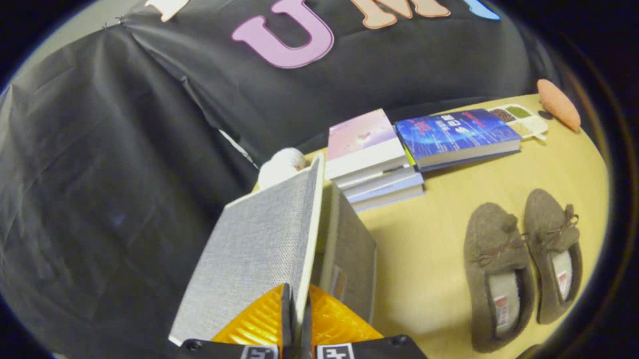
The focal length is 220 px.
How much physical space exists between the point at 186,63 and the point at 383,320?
1107mm

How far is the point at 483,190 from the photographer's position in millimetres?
331

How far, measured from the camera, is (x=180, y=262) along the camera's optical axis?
556 mm

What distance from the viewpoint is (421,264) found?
0.293 meters

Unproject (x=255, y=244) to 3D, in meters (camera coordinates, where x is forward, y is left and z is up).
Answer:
(0.203, 0.065, -0.075)

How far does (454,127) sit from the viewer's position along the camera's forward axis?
417mm

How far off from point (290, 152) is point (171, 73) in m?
0.689

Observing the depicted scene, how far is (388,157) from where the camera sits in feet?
1.256

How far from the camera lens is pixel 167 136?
64.3 cm

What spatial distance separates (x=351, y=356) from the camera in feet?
0.174

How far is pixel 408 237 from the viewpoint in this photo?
13.66 inches

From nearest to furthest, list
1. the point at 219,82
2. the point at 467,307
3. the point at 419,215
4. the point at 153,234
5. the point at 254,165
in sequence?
the point at 467,307
the point at 419,215
the point at 153,234
the point at 219,82
the point at 254,165

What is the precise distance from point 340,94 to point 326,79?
0.270 ft

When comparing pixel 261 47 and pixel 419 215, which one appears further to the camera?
pixel 261 47

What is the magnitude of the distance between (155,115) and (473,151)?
0.958 meters

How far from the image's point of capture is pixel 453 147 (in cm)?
36.8

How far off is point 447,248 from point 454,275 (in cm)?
5.4

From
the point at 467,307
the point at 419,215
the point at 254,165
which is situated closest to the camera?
the point at 467,307

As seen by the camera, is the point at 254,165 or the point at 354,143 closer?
the point at 354,143

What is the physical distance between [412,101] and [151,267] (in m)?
1.090

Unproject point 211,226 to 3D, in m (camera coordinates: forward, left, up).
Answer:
(0.714, 0.398, -0.192)

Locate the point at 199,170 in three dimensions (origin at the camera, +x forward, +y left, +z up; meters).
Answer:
(0.745, 0.456, 0.052)
